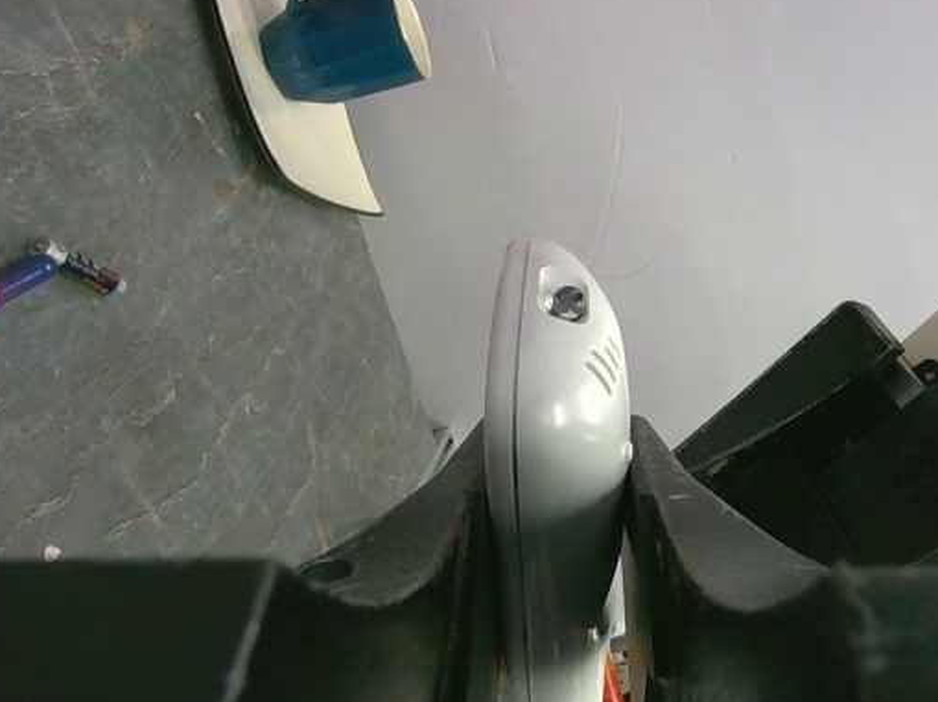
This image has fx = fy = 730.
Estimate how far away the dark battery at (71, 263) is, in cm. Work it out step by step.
Physical size ≈ 4.0 cm
Edges: (33, 243), (122, 291)
Apparent size = √((122 - 33)² + (291 - 243)²) = 101 px
Distance from the camera = focal length × physical size / apparent size = 730 × 4.0 / 101 = 28.9 cm
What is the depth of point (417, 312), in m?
0.745
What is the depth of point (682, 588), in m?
0.067
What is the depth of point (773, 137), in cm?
71.2
